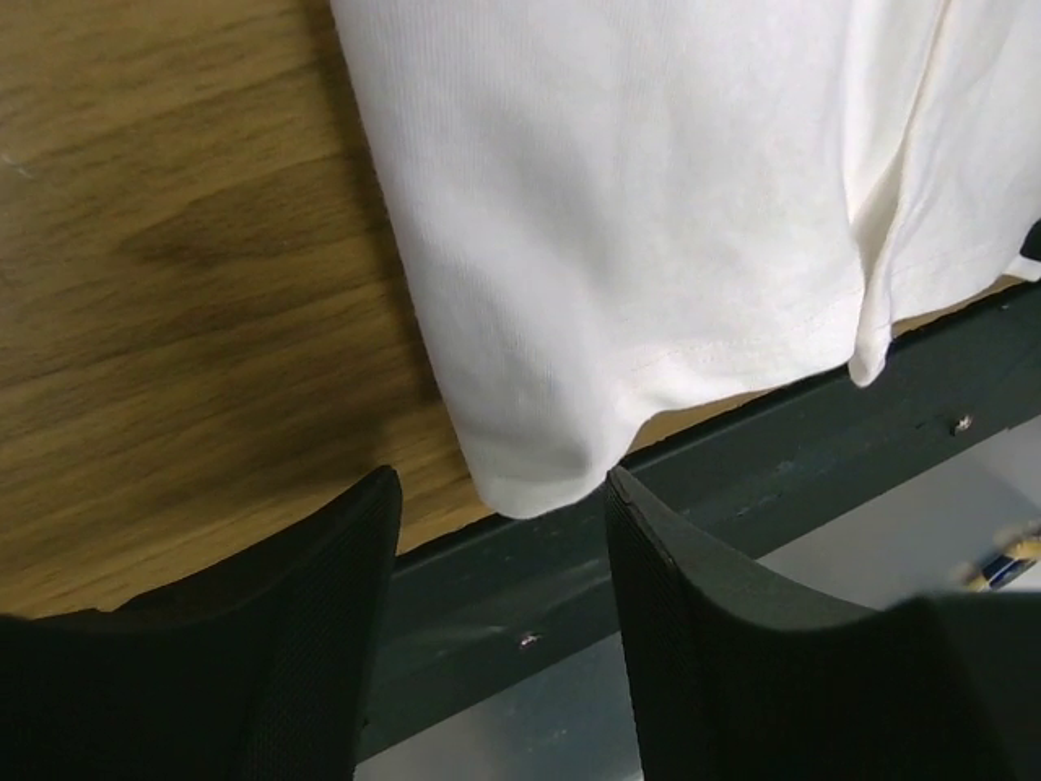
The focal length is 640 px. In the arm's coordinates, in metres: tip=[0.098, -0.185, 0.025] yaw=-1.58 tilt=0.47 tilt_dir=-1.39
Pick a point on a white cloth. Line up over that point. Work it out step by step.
White cloth: pixel (662, 204)
Where the gripper would land: (490, 466)
Error right in the picture ≈ 0.037 m
Error up in the picture ≈ 0.059 m
Picture right, in the arm's axes = (cos(yaw), sin(yaw)) = (cos(-1.58), sin(-1.58)) = (-0.009, -1.000)
Picture up, in the arm's axes = (-sin(yaw), cos(yaw)) = (1.000, -0.009)
Move = error right × picture right + error up × picture up = 0.037 × (-0.009, -1.000) + 0.059 × (1.000, -0.009) = (0.059, -0.038) m
Goal = tip + move = (0.098, -0.185) + (0.059, -0.038) = (0.157, -0.223) m
Length of the move = √(0.059² + (-0.038)²) = 0.070 m
Lined up before moving (within 0.02 m)? 0.070 ≥ 0.02, so no
